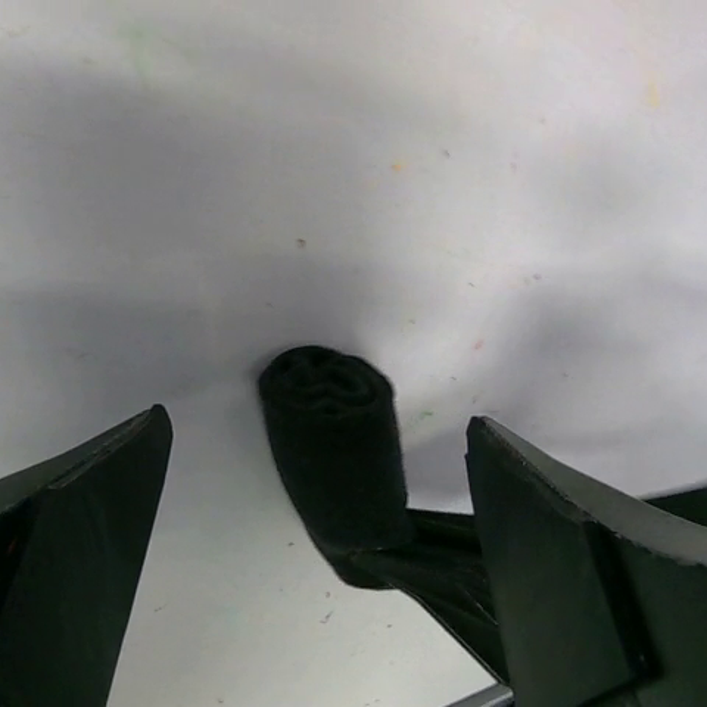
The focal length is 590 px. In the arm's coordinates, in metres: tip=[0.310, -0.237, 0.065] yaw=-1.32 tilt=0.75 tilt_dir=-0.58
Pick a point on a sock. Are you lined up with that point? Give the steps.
Sock: pixel (330, 442)
Spot straight below the gripper: (225, 354)
Gap right in the image ≈ 0.022 m
Gap up in the image ≈ -0.024 m
Image right, in the arm's axes = (cos(yaw), sin(yaw)) = (cos(-1.32), sin(-1.32)) = (0.248, -0.969)
Image up, in the arm's axes = (-sin(yaw), cos(yaw)) = (0.969, 0.248)
Move = gap right × image right + gap up × image up = 0.022 × (0.248, -0.969) + (-0.024) × (0.969, 0.248) = (-0.018, -0.027) m
New position = tip + move = (0.310, -0.237) + (-0.018, -0.027) = (0.292, -0.264) m
Distance to move = √((-0.018)² + (-0.027)²) = 0.032 m
Lined up (within 0.02 m)? 0.032 ≥ 0.02, so no
